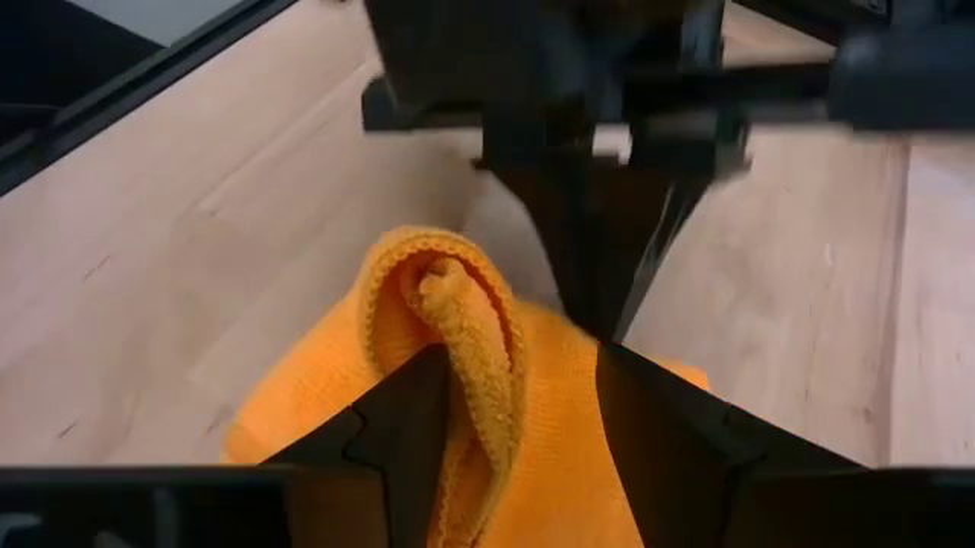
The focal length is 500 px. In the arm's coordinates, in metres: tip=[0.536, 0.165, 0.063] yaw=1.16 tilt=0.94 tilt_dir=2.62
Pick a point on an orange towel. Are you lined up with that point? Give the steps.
Orange towel: at (529, 492)
Spot straight below the gripper: (526, 367)
Gap right in the picture: about 0.013 m
Gap up in the picture: about -0.016 m
Picture right, in the arm's axes = (cos(yaw), sin(yaw)) = (cos(1.16), sin(1.16)) = (0.399, 0.917)
Picture up, in the arm's axes = (-sin(yaw), cos(yaw)) = (-0.917, 0.399)
Move = gap right * picture right + gap up * picture up = 0.013 * (0.399, 0.917) + (-0.016) * (-0.917, 0.399) = (0.020, 0.006) m
Target = tip + move = (0.536, 0.165) + (0.020, 0.006) = (0.556, 0.171) m
Length of the move = sqrt(0.020^2 + 0.006^2) = 0.021 m
Lined up (within 0.02 m)? 0.021 >= 0.02, so no
